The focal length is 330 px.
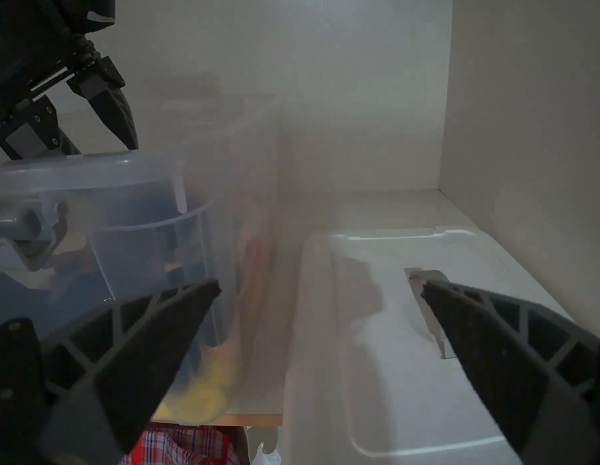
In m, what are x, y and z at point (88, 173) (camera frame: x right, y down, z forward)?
(-0.093, -0.024, 0.135)

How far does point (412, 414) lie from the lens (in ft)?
0.801

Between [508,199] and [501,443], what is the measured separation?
350 mm

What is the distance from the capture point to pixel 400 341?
0.312 metres

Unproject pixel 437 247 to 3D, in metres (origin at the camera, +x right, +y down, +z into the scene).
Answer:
(0.203, 0.025, 0.466)

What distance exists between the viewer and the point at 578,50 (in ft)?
0.862

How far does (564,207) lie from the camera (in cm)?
32.5

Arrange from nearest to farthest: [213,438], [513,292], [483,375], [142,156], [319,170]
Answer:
[483,375], [142,156], [513,292], [319,170], [213,438]

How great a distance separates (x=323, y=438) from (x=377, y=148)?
57.3 centimetres

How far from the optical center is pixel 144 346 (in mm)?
78

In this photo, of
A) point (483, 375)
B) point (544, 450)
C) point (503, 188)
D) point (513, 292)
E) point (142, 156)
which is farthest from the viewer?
point (503, 188)

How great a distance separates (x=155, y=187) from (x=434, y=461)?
247 mm

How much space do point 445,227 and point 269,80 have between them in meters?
0.439

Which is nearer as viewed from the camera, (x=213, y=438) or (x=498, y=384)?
(x=498, y=384)

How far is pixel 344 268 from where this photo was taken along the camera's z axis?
43.1cm

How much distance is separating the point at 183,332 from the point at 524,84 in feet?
1.593

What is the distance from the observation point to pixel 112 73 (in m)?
0.280

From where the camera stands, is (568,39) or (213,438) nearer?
(568,39)

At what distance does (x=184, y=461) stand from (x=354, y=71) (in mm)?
975

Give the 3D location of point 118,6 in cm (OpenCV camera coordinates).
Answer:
(-36.9, -43.9, 55.3)

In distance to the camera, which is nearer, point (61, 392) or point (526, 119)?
point (61, 392)

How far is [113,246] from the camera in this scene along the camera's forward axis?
0.533ft

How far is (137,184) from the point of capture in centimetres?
14.4
